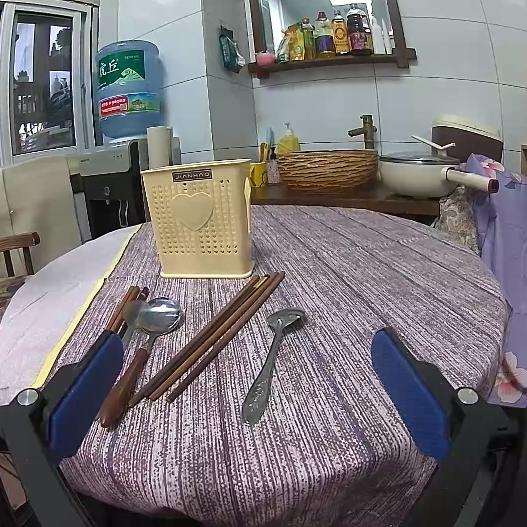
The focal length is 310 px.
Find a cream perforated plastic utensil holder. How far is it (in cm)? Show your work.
Pixel: (196, 203)
Endpoints: (152, 221), (248, 218)
Size in pixels = sqrt((248 - 152)**2 + (221 - 218)**2) = 96 px
Actual size ~ 13.1 cm
Distance from the camera = focal length * actual size / size in pixels = 310 * 13.1 / 96 = 42.3 cm
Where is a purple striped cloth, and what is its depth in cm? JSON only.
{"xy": [324, 479], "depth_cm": 13.4}
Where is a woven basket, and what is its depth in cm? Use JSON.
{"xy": [318, 169], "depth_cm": 95.1}
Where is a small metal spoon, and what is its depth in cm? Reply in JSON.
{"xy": [257, 397], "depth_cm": 20.4}
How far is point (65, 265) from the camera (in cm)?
51.4
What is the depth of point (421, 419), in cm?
6.6
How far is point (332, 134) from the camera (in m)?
1.287
